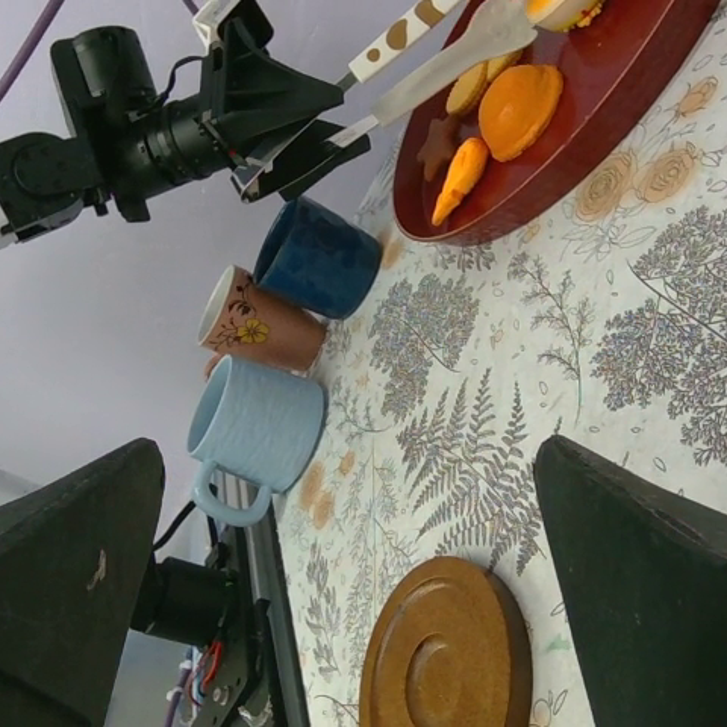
Q: Would at least one of these be false in the camera view: 'the orange pastry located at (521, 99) is right of the gripper', 'the gripper is left of the orange pastry'?
A: no
Q: The dark red plate located at (597, 52) lands on which side, right or left, if the image is flipped side-to-side?
A: left
Q: In a horizontally flipped print of this photo, which half, right or left, should you tell a friend to check for the orange pastry?
A: left
